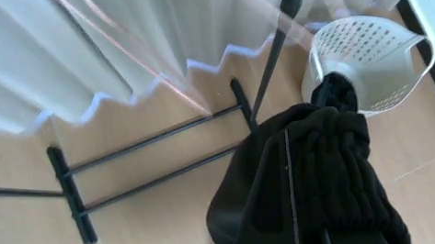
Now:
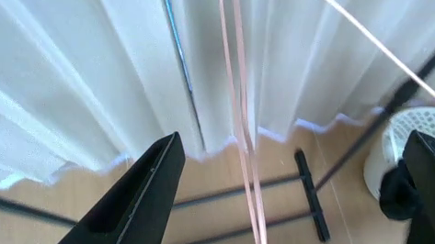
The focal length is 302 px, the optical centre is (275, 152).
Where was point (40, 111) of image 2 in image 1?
out of view
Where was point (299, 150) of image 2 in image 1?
[233, 79]
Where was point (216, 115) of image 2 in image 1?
[129, 53]
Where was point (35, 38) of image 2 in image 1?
out of view
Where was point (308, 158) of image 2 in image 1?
[244, 86]
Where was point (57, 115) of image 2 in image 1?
out of view
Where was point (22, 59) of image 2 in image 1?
out of view
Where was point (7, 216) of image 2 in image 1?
out of view
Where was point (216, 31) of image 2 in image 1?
out of view
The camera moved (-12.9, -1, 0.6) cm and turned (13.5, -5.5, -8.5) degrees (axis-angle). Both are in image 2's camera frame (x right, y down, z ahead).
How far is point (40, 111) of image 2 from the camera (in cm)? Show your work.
Match in image 1: out of view, so can't triangulate
Depth by eye ≈ 79.6 cm
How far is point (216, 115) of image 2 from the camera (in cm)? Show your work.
Match in image 1: (129, 53)
Lens distortion: small
Corrected for the turn = (129, 53) rotated by (-13.5, 5.5, 8.5) degrees = (179, 113)
Shift in x = 179 - 216 = -37 px
Pixels from centre = 179 - 275 = -96 px
Depth = (focal length × move right - pixels from centre × move ahead) / shift = (302 × (-12.9) - (-96) × 0.6) / (-37) = (-3895.8 - (-57.6)) / (-37) = -3838.2 / (-37) = 103.7 cm
